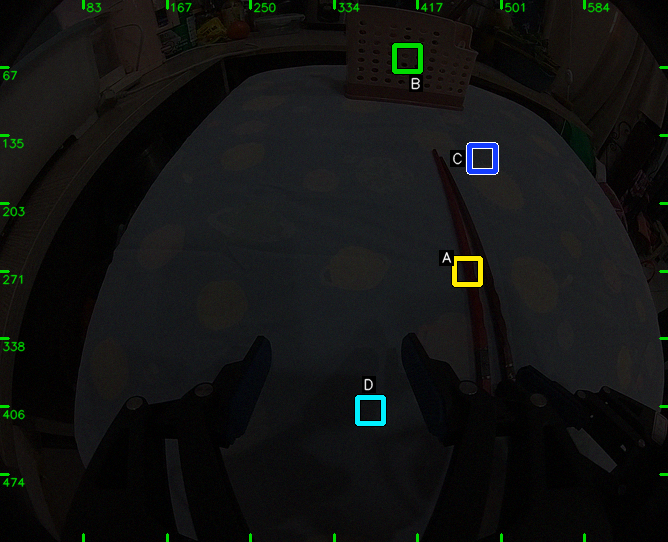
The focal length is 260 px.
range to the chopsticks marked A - 16.3 centimetres
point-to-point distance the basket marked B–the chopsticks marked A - 29.2 centimetres
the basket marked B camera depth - 24.2 centimetres
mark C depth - 23.5 centimetres
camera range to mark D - 12.3 centimetres
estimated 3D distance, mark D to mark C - 27.5 centimetres
